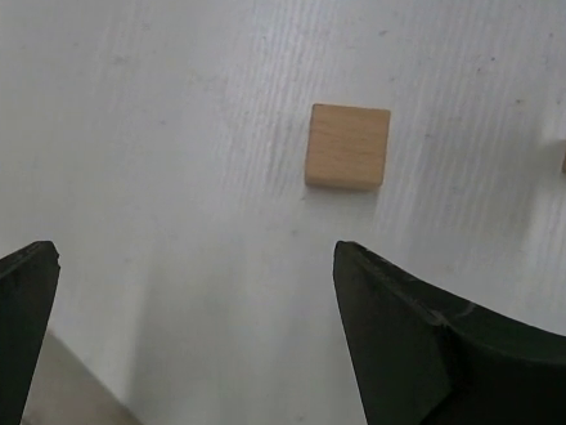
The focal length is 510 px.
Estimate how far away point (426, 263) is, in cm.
21.5
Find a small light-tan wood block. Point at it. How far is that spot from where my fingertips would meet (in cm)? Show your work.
Where the fingertips would meet: at (190, 254), depth ~ 14.9 cm
Small light-tan wood block: at (349, 137), depth ~ 19.4 cm
Forward = object depth - fingertip depth = 19.4 - 14.9 = 4.5 cm
Right of the fingertips ~ 5.9 cm
Down from the fingertips ~ -4.0 cm
Distance = sqrt(forward**2 + right**2 + down**2) = sqrt(4.5**2 + 5.9**2 + (-4.0)**2) = 8.4 cm
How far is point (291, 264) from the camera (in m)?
0.225
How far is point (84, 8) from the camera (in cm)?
24.8
